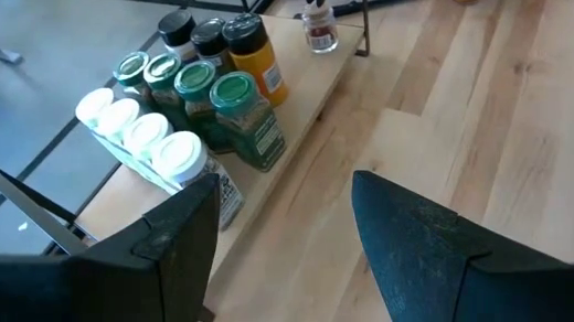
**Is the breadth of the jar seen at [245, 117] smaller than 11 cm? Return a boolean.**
True

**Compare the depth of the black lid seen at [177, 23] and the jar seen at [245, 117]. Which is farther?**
black lid

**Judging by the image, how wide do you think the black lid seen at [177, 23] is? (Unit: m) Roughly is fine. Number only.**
0.04

